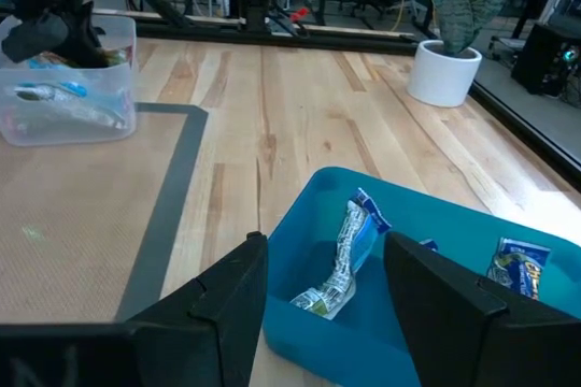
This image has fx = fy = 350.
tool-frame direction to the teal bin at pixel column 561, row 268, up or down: down
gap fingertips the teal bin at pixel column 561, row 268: 7.7in
